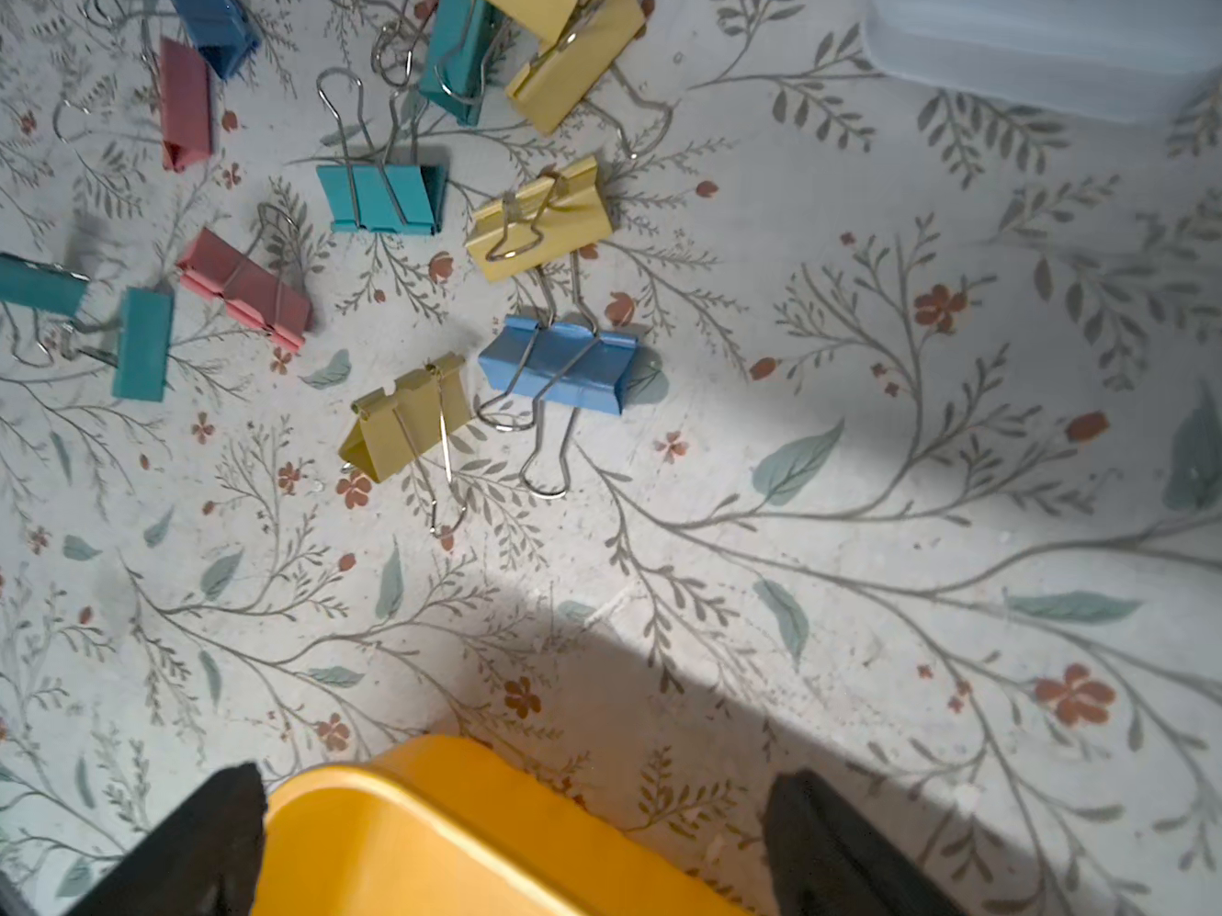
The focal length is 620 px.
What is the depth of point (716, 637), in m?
0.204
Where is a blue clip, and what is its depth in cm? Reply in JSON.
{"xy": [213, 17], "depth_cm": 29.1}
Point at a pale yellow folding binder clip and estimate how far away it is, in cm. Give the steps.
Pixel: (544, 220)
Edges: (468, 247), (600, 195)
Size in pixels = sqrt((600 - 468)^2 + (247 - 195)^2) = 142 px
Actual size: about 5.4 cm
Distance from the camera = focal length * actual size / size in pixels = 620 * 5.4 / 142 = 23.6 cm
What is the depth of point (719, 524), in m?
0.206
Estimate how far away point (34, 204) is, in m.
0.358
